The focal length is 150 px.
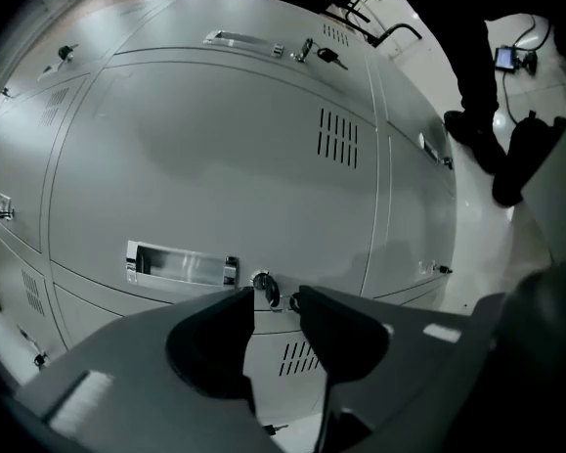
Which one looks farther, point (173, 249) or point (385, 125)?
point (385, 125)

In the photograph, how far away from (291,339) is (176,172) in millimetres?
204

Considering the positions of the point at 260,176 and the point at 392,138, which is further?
the point at 392,138

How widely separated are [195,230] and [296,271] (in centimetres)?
10.1

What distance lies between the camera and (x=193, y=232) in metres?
0.114

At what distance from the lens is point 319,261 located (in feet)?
0.497

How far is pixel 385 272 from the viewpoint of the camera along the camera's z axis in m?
0.189

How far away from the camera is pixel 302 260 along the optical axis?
14.5cm

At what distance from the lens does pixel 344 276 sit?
164 millimetres

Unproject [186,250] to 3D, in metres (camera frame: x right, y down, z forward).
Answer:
(-0.082, 0.021, 0.113)

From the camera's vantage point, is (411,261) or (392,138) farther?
(411,261)

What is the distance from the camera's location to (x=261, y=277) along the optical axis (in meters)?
0.132

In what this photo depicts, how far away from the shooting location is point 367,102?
0.168 m

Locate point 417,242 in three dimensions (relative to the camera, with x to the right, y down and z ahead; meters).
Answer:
(0.254, 0.032, 0.220)

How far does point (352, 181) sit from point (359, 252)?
8.7 centimetres

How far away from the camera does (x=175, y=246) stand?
110 mm

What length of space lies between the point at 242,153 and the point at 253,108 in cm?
5.3

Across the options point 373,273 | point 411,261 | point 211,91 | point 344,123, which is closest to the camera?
point 211,91

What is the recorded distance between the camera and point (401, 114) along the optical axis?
0.199m

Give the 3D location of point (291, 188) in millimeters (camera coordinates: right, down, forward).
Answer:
(8, -37, 138)

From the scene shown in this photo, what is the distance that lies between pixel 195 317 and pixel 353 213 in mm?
171

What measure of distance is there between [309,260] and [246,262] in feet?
0.204

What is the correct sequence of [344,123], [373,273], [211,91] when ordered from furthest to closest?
1. [373,273]
2. [344,123]
3. [211,91]
